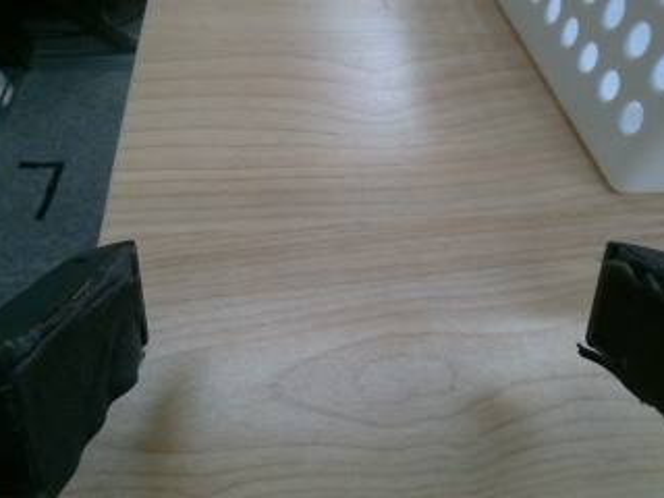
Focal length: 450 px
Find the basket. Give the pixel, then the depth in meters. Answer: <648, 94>, 0.127m
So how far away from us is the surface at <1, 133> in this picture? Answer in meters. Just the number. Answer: 1.008
